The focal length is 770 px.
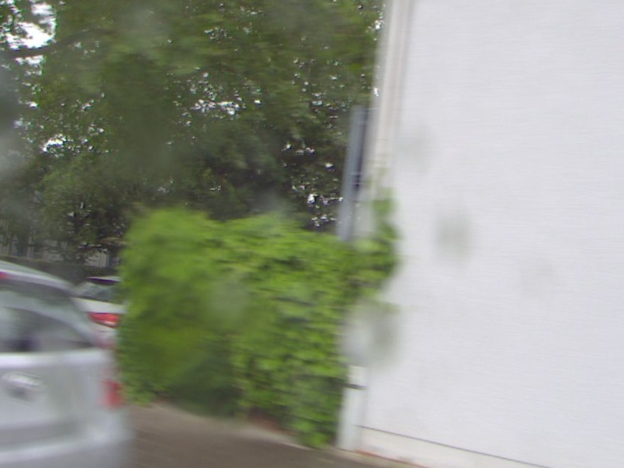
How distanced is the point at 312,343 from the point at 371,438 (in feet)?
3.39

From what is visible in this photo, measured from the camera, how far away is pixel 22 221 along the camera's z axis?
44226mm

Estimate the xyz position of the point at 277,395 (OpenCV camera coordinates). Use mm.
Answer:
(-354, 1575, 7649)

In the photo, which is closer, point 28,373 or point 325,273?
point 28,373

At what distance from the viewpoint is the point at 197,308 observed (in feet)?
26.5

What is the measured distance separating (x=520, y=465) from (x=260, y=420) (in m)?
2.75

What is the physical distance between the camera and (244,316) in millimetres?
7722

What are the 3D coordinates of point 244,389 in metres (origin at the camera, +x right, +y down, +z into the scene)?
(-0.70, 1.55, 7.84)

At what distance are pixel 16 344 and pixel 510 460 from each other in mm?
4348

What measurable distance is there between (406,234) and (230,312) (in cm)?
200

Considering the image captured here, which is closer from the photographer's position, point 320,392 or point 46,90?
point 320,392

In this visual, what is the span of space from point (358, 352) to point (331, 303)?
20.2 inches

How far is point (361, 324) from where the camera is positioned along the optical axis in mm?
7113

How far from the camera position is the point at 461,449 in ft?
21.7

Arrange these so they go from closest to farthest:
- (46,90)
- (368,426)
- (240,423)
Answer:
1. (368,426)
2. (240,423)
3. (46,90)

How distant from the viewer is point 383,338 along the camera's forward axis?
7.17m

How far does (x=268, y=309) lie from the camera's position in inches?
297

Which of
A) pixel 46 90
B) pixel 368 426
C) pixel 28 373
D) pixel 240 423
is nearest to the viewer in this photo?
pixel 28 373

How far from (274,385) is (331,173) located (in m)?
18.3

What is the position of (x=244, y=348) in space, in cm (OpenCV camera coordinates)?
(-68, 112, 770)

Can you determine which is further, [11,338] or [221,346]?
[221,346]

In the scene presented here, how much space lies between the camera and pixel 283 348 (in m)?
7.48

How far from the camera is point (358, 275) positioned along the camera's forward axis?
7201 mm
